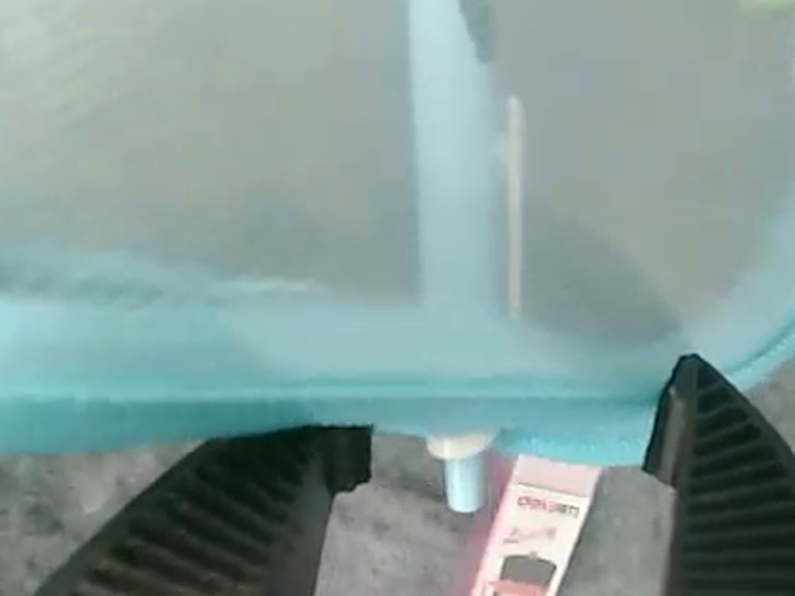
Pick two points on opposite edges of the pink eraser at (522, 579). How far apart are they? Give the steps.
Physical size ≈ 1.6 cm
Edge pixels: (480, 565), (557, 591)
Size in the image = √((557 − 480)² + (591 − 565)²) = 81 px
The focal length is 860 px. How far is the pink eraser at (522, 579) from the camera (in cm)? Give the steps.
Depth = focal length × physical size ÷ size in the image = 860 × 1.6 ÷ 81 = 17.0 cm
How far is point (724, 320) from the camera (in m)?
0.150
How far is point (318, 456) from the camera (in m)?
0.110
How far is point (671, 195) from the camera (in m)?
0.146
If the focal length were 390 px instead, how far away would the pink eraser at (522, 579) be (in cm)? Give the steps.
Depth = focal length × physical size ÷ size in the image = 390 × 1.6 ÷ 81 = 7.7 cm
